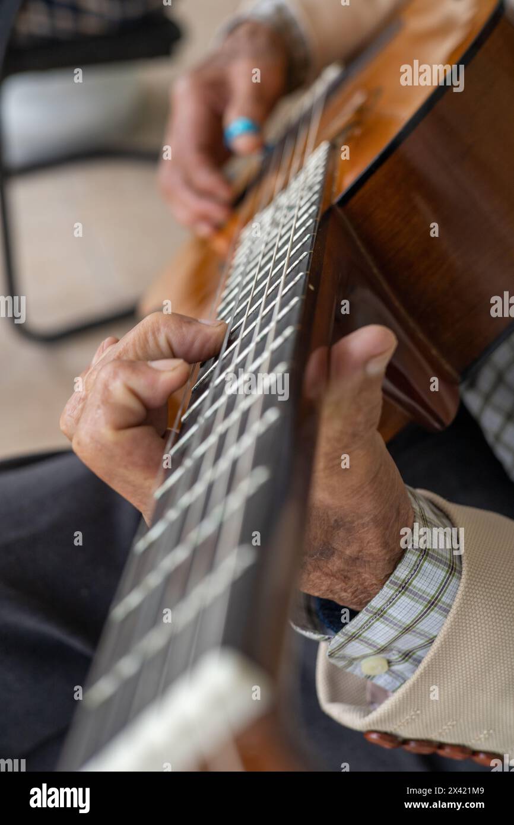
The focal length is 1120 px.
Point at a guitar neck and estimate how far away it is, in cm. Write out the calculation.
Location: (215, 520)
Opposite edges: (146, 767), (324, 143)
Apparent size = √((324 - 146)² + (767 - 143)²) = 649 px
Actual size ≈ 23.2 cm
Depth = focal length · actual size / apparent size = 1120 · 23.2 / 649 = 40.0 cm
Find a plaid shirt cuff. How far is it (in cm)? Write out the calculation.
Location: (397, 605)
Opposite edges: (348, 670), (454, 528)
Apparent size = √((454 - 348)² + (670 - 528)²) = 177 px
Actual size ≈ 8.6 cm
Depth = focal length · actual size / apparent size = 1120 · 8.6 / 177 = 54.4 cm
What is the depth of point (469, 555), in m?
0.54
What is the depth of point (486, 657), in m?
0.54
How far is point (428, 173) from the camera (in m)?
0.63
